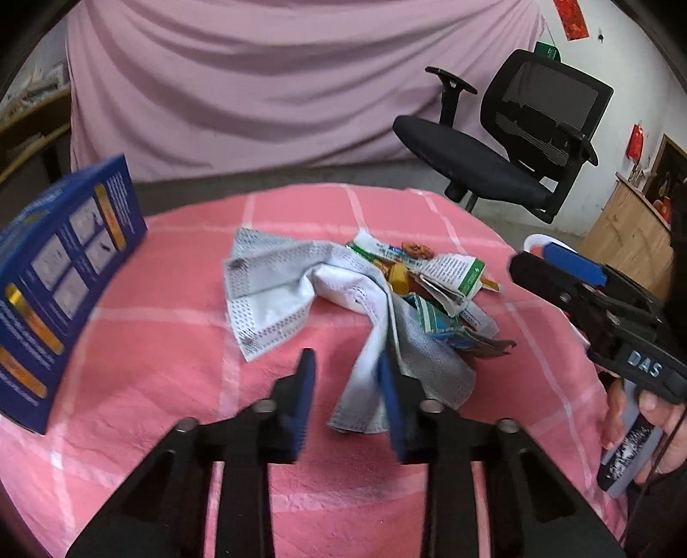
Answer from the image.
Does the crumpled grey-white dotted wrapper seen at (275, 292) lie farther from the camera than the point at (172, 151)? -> no
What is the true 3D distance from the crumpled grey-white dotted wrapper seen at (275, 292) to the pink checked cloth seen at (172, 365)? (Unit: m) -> 0.070
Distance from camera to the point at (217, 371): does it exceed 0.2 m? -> no
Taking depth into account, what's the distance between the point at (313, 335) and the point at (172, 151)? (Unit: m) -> 0.941
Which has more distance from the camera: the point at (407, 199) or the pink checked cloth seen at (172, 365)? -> point at (407, 199)
